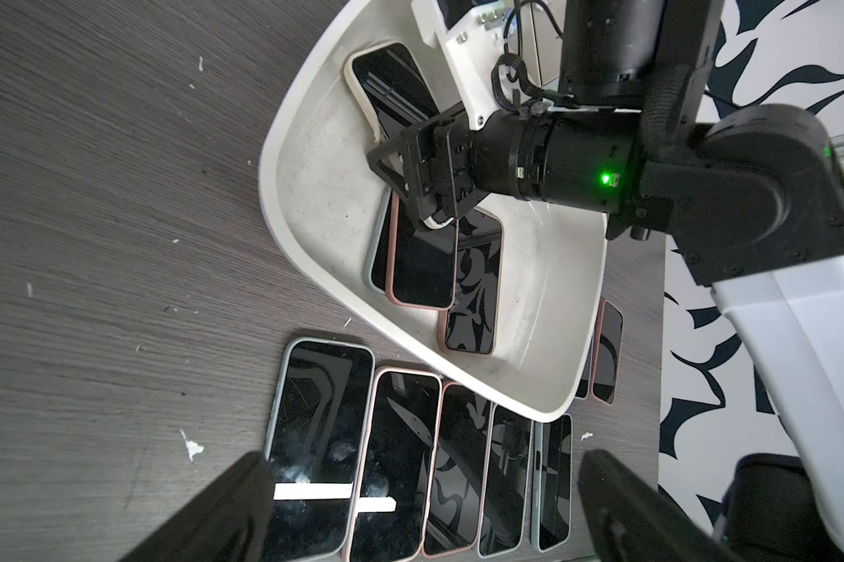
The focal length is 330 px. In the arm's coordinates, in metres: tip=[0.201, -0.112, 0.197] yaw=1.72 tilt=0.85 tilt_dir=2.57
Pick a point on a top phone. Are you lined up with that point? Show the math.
Top phone: at (320, 402)
Going straight down, the gripper lands at: (265, 389)
Error right in the image ≈ 0.040 m
Error up in the image ≈ -0.013 m
Image right, in the arm's axes = (cos(yaw), sin(yaw)) = (cos(1.72), sin(1.72)) = (-0.149, 0.989)
Image up, in the arm's axes = (-sin(yaw), cos(yaw)) = (-0.989, -0.149)
Move = error right × image right + error up × image up = 0.040 × (-0.149, 0.989) + (-0.013) × (-0.989, -0.149) = (0.007, 0.041) m
Goal = tip + move = (0.201, -0.112) + (0.007, 0.041) = (0.208, -0.071) m
Distance to move = √(0.007² + 0.041²) = 0.042 m
Lined up (within 0.02 m)? 0.042 ≥ 0.02, so no
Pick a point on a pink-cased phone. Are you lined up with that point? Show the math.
Pink-cased phone: at (383, 370)
Going straight down, the gripper lands at: (265, 389)
Error right in the image ≈ 0.097 m
Error up in the image ≈ 0.008 m
Image right, in the arm's axes = (cos(yaw), sin(yaw)) = (cos(1.72), sin(1.72)) = (-0.149, 0.989)
Image up, in the arm's axes = (-sin(yaw), cos(yaw)) = (-0.989, -0.149)
Move = error right × image right + error up × image up = 0.097 × (-0.149, 0.989) + 0.008 × (-0.989, -0.149) = (-0.022, 0.095) m
Goal = tip + move = (0.201, -0.112) + (-0.022, 0.095) = (0.179, -0.017) m
Distance to move = √((-0.022)² + 0.095²) = 0.098 m
Lined up (within 0.02 m)? 0.098 ≥ 0.02, so no
